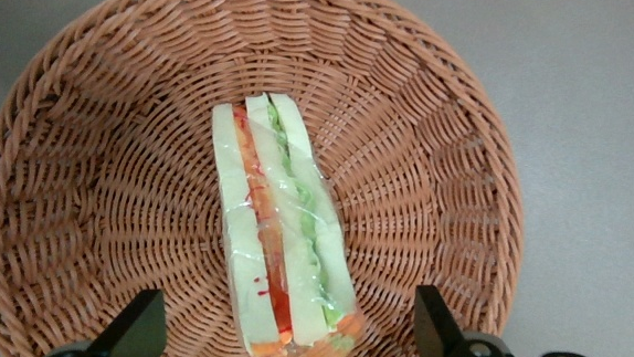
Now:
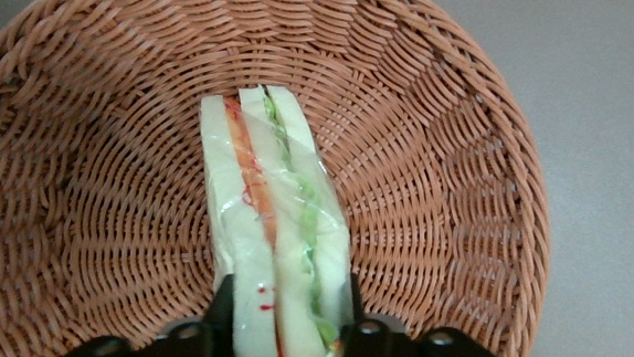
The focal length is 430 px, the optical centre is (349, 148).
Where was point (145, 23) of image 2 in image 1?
[161, 41]
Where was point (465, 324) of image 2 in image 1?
[451, 298]
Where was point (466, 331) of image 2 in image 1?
[453, 304]
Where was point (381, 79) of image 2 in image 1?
[373, 83]
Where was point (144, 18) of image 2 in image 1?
[160, 36]
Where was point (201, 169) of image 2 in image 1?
[214, 169]
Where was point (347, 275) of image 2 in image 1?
[345, 261]
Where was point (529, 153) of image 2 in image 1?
[504, 150]
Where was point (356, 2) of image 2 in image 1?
[349, 19]
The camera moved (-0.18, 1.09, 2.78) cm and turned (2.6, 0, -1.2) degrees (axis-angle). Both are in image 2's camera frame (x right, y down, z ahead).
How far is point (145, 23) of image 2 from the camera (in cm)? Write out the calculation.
Same point in image 1: (161, 41)
Lens distortion: small
Without the rotation = (161, 41) rotated by (-2.6, 0, 1.2) degrees = (165, 58)
Disparity in y = 58 - 23 = 35 px
Pixels from centre = 58 - 148 = -90 px
Depth = (focal length * move down - pixels from centre * move ahead) / disparity = (430 * 1.09 - (-90) * 2.78) / 35 = (468.7 - (-250.2)) / 35 = 718.9 / 35 = 20.5 cm
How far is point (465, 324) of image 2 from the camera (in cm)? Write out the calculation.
Same point in image 1: (451, 298)
Lens distortion: small
Without the rotation = (451, 298) rotated by (-2.6, 0, 1.2) degrees = (449, 322)
Disparity in x = 449 - 465 = -16 px
Pixels from centre = 449 - 349 = 100 px
Depth = (focal length * move right - pixels from centre * move ahead) / disparity = (430 * (-0.18) - 100 * 2.78) / (-16) = (-77.4 - 278) / (-16) = -355.4 / (-16) = 22.2 cm
